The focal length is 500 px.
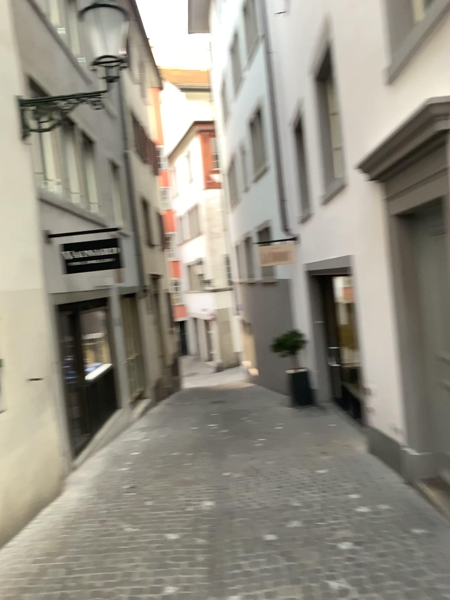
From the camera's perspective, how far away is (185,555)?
3.55 metres

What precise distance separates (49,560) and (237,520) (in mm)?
1438

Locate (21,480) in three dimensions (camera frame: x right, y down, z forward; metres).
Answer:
(-1.73, 1.54, 4.24)

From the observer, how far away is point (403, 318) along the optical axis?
438 cm

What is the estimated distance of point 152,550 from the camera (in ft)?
12.0

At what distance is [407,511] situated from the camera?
389 centimetres

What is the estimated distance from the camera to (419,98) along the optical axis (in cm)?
334

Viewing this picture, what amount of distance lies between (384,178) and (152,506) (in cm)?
356

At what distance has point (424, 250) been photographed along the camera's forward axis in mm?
4160

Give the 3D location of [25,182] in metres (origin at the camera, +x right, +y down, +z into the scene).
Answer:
(-1.94, -1.12, 4.87)

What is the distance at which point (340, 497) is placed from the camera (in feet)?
14.2

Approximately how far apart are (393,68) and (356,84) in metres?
0.84

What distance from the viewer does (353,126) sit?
4.79 meters

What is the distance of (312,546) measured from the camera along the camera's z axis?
348 cm

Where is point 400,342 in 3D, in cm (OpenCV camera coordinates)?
(153, 38, 439)
